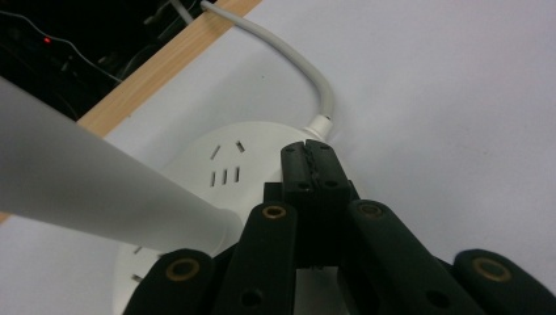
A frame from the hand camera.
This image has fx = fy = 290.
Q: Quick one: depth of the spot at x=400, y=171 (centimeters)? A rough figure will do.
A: Close to 13 centimeters.
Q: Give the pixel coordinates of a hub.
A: x=223, y=164
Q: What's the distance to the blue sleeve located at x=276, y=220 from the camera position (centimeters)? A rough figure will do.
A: I'd need a view that shows the blue sleeve, and this one doesn't.
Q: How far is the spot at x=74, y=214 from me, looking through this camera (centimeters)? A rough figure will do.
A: It's 7 centimeters away.
